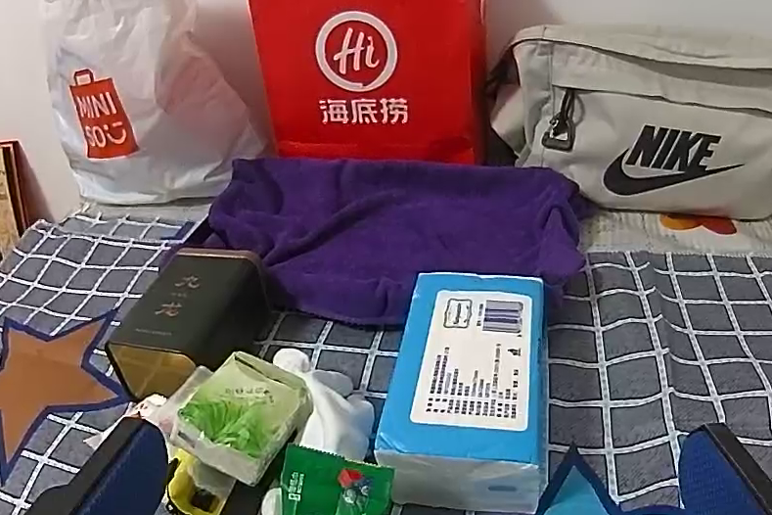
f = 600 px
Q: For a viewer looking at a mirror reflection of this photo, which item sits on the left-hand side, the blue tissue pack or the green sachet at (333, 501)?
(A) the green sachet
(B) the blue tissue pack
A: (B)
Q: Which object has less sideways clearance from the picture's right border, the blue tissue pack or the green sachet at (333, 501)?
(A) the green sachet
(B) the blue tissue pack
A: (B)
